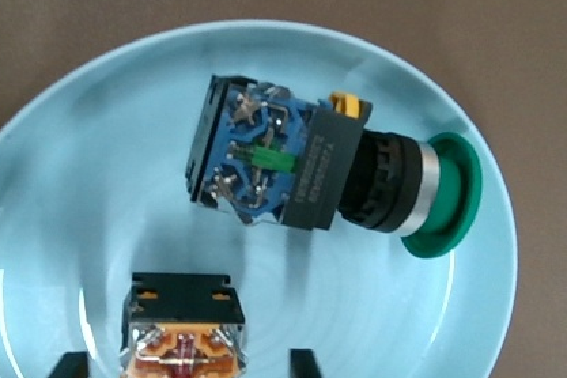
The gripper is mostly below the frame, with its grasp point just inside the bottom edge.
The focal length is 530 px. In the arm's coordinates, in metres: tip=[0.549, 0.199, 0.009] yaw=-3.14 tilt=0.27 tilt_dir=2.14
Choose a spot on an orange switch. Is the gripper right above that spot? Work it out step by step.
Orange switch: pixel (181, 366)
Spot straight below the gripper: (190, 375)
Offset right in the picture ≈ -0.003 m
Offset up in the picture ≈ 0.011 m
Picture right, in the arm's axes = (cos(yaw), sin(yaw)) = (cos(-3.14), sin(-3.14)) = (-1.000, -0.002)
Picture up, in the arm's axes = (-sin(yaw), cos(yaw)) = (0.002, -1.000)
Move = offset right * picture right + offset up * picture up = -0.003 * (-1.000, -0.002) + 0.011 * (0.002, -1.000) = (0.003, -0.011) m
Goal = tip + move = (0.549, 0.199) + (0.003, -0.011) = (0.552, 0.188) m
Distance to move = sqrt(0.003^2 + (-0.011)^2) = 0.011 m
Lined up (within 0.02 m)? 0.011 < 0.02, so yes
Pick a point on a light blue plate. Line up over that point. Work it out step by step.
Light blue plate: pixel (44, 226)
Spot straight below the gripper: (190, 375)
Offset right in the picture ≈ -0.041 m
Offset up in the picture ≈ 0.047 m
Picture right, in the arm's axes = (cos(yaw), sin(yaw)) = (cos(-3.14), sin(-3.14)) = (-1.000, -0.002)
Picture up, in the arm's axes = (-sin(yaw), cos(yaw)) = (0.002, -1.000)
Move = offset right * picture right + offset up * picture up = -0.041 * (-1.000, -0.002) + 0.047 * (0.002, -1.000) = (0.041, -0.047) m
Goal = tip + move = (0.549, 0.199) + (0.041, -0.047) = (0.590, 0.152) m
Distance to move = sqrt(0.041^2 + (-0.047)^2) = 0.062 m
Lined up already (within 0.02 m)? 0.062 >= 0.02, so no
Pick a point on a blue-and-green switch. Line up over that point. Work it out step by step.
Blue-and-green switch: pixel (306, 165)
Spot straight below the gripper: (190, 375)
Offset right in the picture ≈ 0.031 m
Offset up in the picture ≈ 0.070 m
Picture right, in the arm's axes = (cos(yaw), sin(yaw)) = (cos(-3.14), sin(-3.14)) = (-1.000, -0.002)
Picture up, in the arm's axes = (-sin(yaw), cos(yaw)) = (0.002, -1.000)
Move = offset right * picture right + offset up * picture up = 0.031 * (-1.000, -0.002) + 0.070 * (0.002, -1.000) = (-0.031, -0.070) m
Goal = tip + move = (0.549, 0.199) + (-0.031, -0.070) = (0.518, 0.129) m
Distance to move = sqrt((-0.031)^2 + (-0.070)^2) = 0.077 m
Lined up already (within 0.02 m)? 0.077 >= 0.02, so no
